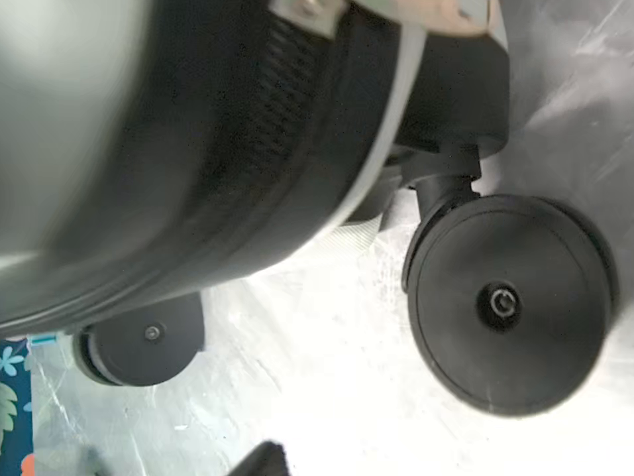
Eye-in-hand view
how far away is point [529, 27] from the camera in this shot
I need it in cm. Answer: I'd say 14.6 cm.
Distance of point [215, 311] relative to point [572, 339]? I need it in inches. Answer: They're about 10.2 in apart.
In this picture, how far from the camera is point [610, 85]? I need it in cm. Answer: Maybe 12.3 cm.
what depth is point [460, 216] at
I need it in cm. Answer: Point [460, 216] sits about 11.8 cm away.
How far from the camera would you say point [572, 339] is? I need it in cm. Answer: Looks like 10.1 cm.
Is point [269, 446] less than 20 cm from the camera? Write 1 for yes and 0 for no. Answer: 1
